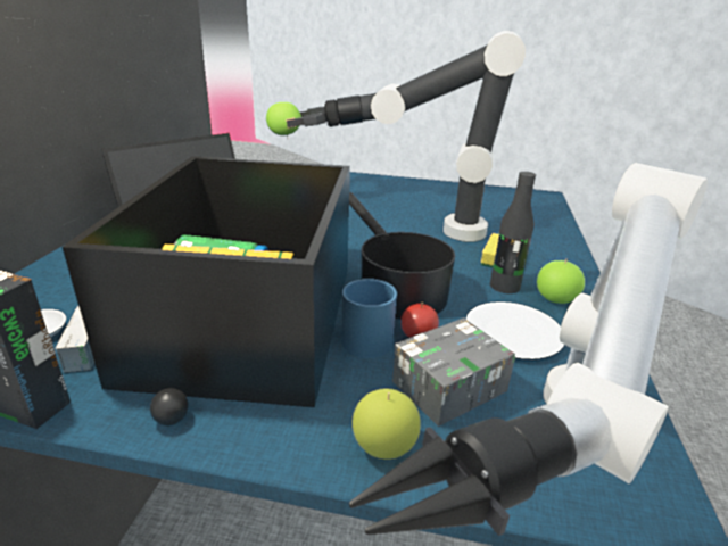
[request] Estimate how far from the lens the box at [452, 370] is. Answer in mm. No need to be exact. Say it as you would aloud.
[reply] six hundred forty-eight millimetres
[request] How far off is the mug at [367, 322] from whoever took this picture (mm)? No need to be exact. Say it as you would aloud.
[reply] seven hundred forty-two millimetres
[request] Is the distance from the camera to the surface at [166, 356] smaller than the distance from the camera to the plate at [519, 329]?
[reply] yes
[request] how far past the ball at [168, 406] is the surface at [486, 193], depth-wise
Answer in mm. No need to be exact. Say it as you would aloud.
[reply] eight hundred sixty-three millimetres
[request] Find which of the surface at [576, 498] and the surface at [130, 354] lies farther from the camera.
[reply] the surface at [130, 354]
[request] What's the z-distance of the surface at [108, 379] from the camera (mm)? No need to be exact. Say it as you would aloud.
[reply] six hundred eighty-one millimetres
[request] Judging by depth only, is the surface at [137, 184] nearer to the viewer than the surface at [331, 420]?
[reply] no
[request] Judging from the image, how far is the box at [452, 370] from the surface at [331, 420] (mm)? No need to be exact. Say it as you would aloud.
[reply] one hundred seventy-two millimetres
